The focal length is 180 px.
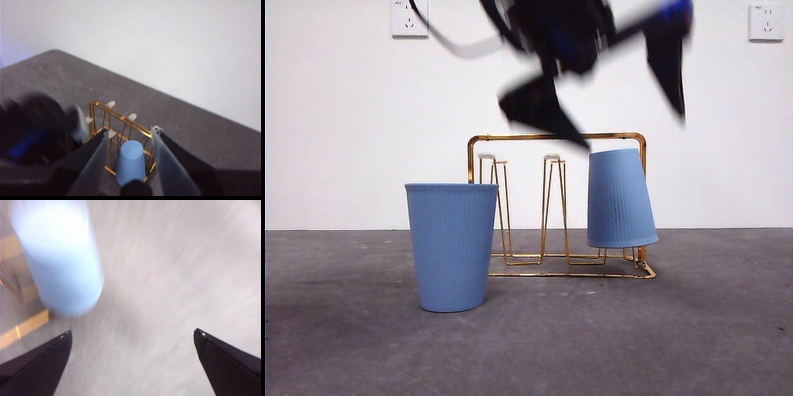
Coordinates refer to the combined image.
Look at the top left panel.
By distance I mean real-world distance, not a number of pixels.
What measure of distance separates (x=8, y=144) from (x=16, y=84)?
689 millimetres

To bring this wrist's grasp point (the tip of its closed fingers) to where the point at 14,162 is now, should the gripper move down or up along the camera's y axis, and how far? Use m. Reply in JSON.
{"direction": "down", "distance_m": 0.043}

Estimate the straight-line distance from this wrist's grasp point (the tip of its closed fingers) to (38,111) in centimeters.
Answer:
15.3

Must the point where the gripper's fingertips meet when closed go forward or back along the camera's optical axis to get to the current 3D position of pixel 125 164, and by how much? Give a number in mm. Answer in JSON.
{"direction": "forward", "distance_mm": 320}

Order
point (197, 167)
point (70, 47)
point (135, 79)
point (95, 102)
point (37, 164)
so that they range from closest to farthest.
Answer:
point (197, 167) → point (37, 164) → point (95, 102) → point (135, 79) → point (70, 47)

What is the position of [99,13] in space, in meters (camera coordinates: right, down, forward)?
(-0.151, -0.371, 0.818)

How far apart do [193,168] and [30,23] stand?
1207 mm

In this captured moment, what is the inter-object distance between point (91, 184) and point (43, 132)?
15.1 cm

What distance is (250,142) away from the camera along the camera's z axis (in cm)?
71.7

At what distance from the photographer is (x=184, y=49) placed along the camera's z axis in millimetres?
736

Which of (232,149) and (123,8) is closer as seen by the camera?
(232,149)

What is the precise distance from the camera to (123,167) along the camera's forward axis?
1.491 ft

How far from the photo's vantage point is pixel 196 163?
0.280 feet

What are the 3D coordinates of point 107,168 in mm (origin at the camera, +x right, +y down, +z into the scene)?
(-80, 213, 554)

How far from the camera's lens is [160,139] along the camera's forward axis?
0.111 m

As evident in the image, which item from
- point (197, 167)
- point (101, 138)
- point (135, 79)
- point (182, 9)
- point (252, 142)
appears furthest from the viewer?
point (135, 79)

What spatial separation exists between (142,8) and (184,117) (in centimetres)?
47.2

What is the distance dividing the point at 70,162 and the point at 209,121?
2.565ft

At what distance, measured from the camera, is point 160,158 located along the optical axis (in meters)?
0.110

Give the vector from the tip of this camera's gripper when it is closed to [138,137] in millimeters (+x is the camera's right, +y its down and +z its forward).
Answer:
(18, 114, 543)

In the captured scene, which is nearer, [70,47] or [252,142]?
[252,142]

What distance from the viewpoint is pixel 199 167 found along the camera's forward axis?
0.266 ft

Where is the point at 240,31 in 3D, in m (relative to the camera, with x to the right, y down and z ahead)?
(0.358, -0.220, 0.618)

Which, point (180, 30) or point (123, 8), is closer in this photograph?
point (180, 30)

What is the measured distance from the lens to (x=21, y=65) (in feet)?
2.928

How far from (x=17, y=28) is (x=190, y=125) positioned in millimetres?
1109

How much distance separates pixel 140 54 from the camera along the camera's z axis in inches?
33.08
